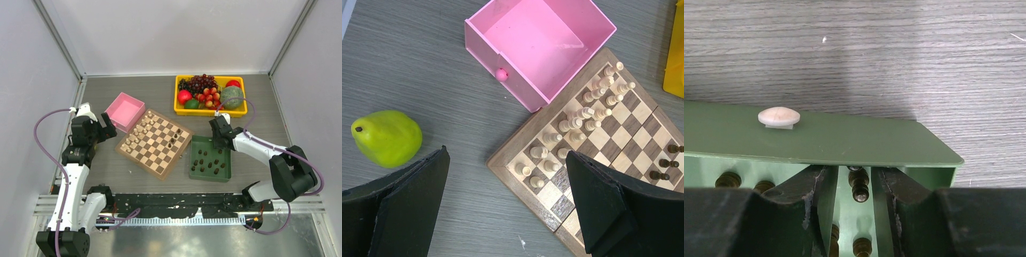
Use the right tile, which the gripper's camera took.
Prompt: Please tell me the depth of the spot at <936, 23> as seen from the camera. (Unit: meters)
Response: 0.145 m

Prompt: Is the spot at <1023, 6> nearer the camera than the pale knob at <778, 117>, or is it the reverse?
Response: the pale knob at <778, 117>

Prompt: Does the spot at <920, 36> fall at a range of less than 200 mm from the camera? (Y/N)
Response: Y

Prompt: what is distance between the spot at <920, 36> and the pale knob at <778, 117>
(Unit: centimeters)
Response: 10.2 cm

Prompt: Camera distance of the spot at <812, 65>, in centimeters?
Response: 14.8 cm

